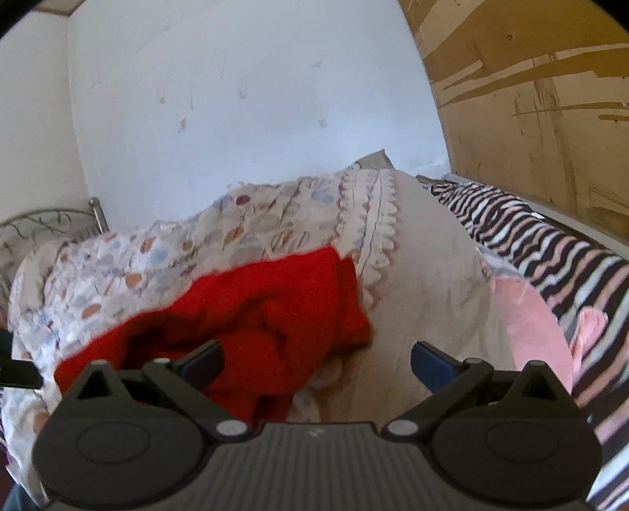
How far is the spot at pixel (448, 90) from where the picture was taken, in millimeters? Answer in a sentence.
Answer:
Seen from the camera, the spot at pixel (448, 90) lies at a depth of 1011 mm.
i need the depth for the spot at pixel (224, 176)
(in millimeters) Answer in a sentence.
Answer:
Relative to the camera, the spot at pixel (224, 176) sits at a depth of 1539 mm.
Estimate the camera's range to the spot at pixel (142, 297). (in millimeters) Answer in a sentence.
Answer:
The spot at pixel (142, 297) appears at a camera distance of 555 mm.
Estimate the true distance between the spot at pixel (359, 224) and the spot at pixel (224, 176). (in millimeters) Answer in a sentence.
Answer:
Measured point to point, the spot at pixel (359, 224) and the spot at pixel (224, 176) are 1275 mm apart.
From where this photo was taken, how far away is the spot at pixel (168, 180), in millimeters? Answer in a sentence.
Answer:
The image puts the spot at pixel (168, 180) at a depth of 1577 mm.
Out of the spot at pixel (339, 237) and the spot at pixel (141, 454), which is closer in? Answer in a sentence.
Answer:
Weighing the spot at pixel (339, 237) against the spot at pixel (141, 454) for camera distance, the nearer is the spot at pixel (141, 454).
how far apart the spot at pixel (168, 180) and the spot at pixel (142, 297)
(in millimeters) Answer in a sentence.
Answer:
A string stretched from the spot at pixel (168, 180) to the spot at pixel (142, 297) would measure 1323 mm.
